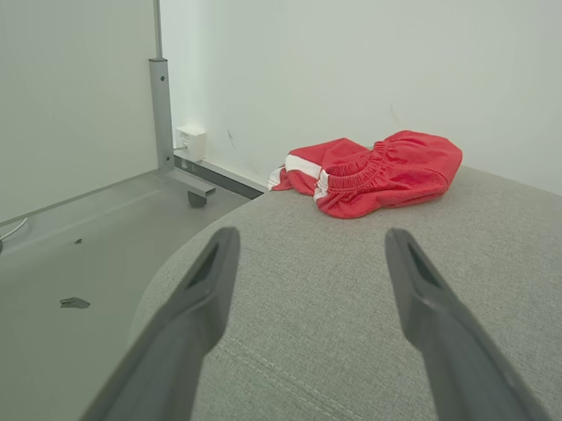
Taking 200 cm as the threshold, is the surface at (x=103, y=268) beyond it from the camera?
no
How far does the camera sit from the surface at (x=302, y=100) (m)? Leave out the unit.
0.895
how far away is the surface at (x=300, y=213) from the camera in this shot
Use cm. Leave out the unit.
38.9
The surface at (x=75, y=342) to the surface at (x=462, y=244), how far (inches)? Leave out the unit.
24.2
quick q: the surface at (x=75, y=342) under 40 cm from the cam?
no
